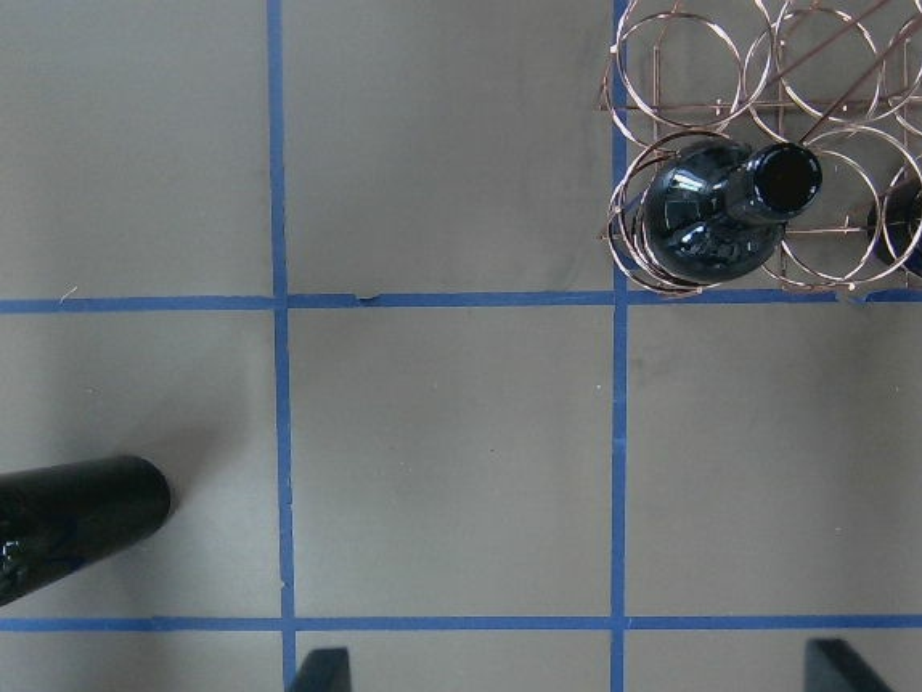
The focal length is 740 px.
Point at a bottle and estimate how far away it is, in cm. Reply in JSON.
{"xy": [718, 207], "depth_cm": 33.5}
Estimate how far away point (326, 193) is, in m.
0.53
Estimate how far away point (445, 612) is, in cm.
55.1
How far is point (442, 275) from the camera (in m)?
0.53
